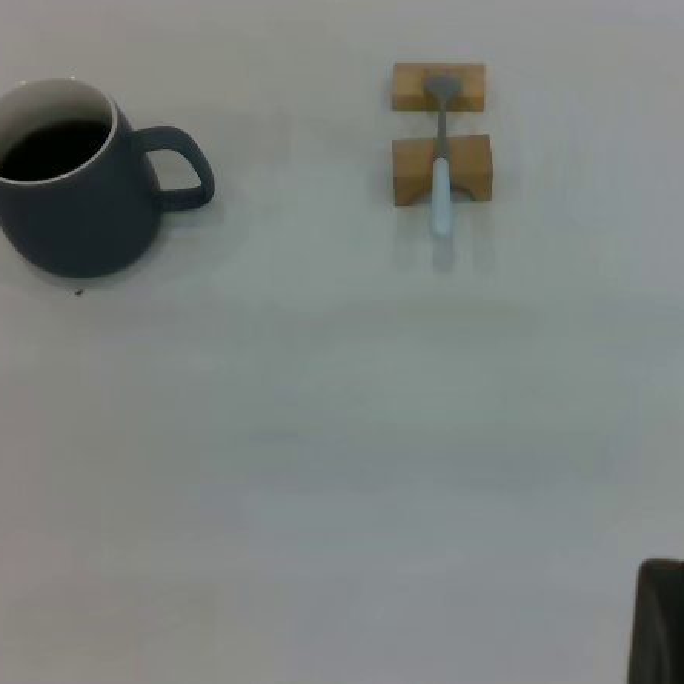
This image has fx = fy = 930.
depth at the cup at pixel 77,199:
52.0 centimetres.
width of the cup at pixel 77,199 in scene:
9.9 centimetres.
